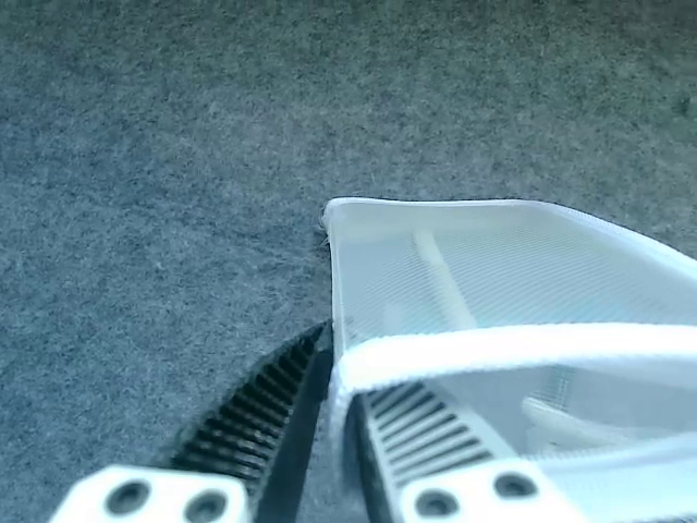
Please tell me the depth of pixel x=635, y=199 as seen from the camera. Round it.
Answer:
~29 cm
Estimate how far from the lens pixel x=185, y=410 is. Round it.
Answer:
~27 cm
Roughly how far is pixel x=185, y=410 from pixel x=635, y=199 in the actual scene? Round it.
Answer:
~29 cm
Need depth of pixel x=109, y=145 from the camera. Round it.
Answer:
~32 cm
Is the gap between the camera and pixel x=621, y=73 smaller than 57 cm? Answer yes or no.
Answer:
yes
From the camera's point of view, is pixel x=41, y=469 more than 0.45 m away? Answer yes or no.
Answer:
no
